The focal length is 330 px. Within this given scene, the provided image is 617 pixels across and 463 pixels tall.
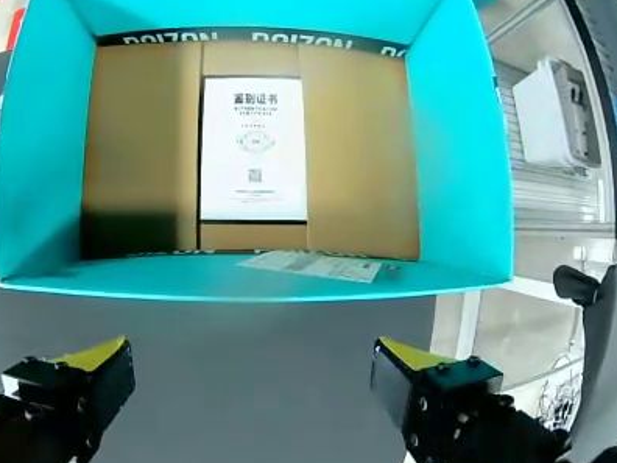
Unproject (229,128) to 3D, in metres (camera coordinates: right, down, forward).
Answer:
(-0.083, -0.112, 0.337)

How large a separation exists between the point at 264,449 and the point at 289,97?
0.431 m

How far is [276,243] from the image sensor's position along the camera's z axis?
0.348 metres

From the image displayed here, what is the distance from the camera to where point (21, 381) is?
0.167ft

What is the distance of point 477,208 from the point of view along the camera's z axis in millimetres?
272

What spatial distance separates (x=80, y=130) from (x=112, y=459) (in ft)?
1.447

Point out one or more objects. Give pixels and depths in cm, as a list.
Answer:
- white paper sheet [254,148]: 34.2 cm
- teal cardboard box [44,95]: 20.9 cm

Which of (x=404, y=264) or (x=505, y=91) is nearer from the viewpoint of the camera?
(x=404, y=264)

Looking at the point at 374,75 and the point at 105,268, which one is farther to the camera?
the point at 374,75

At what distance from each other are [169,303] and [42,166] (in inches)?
7.78

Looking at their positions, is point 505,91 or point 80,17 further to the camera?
point 505,91

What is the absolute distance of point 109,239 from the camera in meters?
0.311

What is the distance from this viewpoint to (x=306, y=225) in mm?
351

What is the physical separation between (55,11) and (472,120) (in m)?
0.413

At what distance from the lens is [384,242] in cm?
36.4

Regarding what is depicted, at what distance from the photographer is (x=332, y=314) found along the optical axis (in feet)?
1.182

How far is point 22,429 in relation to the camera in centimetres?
4.0

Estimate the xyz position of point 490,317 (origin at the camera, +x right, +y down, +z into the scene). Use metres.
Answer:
(0.779, 0.352, 1.200)
